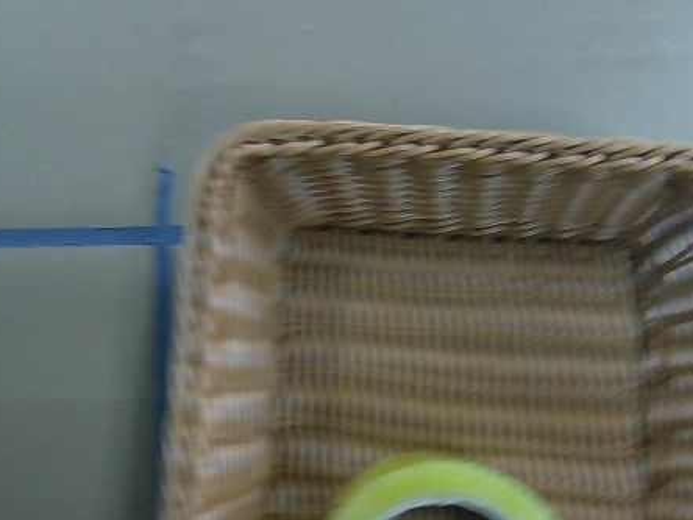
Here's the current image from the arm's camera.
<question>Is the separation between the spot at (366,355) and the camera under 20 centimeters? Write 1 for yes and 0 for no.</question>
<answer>0</answer>
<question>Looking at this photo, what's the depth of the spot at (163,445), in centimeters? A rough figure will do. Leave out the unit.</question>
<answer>34</answer>
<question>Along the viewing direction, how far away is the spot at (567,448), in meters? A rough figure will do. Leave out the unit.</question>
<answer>0.34</answer>
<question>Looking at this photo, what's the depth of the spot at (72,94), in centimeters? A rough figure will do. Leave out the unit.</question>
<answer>36</answer>
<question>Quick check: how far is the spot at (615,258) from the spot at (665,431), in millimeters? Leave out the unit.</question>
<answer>81</answer>
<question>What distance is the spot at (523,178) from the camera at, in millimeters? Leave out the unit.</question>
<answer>309</answer>
